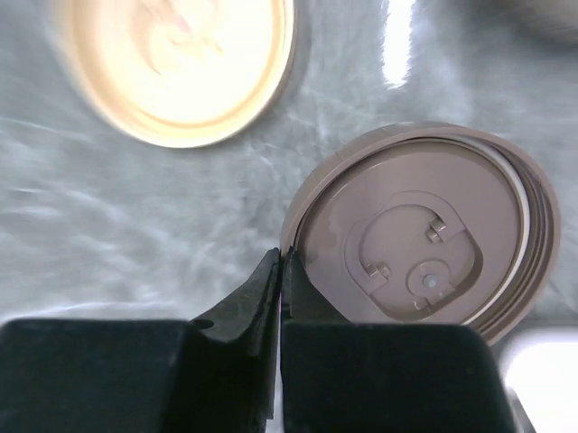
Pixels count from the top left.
Is the surface at (31, 180) or is the surface at (363, 290) the farther one from the camera?
Answer: the surface at (31, 180)
Give me the range from the camera to the surface at (353, 41).
Answer: about 173 mm
Camera distance of the surface at (433, 70)?
Answer: about 172 mm
Of the surface at (140, 110) and the surface at (519, 200), which has the smaller depth?
Answer: the surface at (519, 200)
How far from the camera would you say the surface at (481, 24) is?
Answer: about 163 mm
how far is it the surface at (140, 110) to the surface at (433, 70)
Answer: about 151 mm
